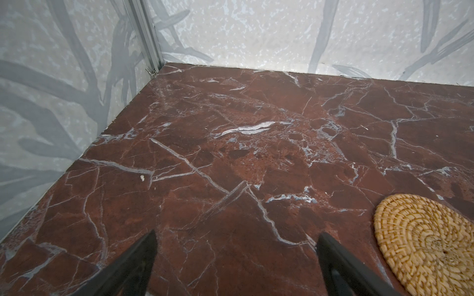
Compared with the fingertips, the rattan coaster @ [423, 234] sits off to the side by 17.9 centimetres right.
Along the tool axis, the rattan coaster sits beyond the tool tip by 4.2 centimetres.
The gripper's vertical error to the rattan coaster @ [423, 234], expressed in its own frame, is 5.2 centimetres down.
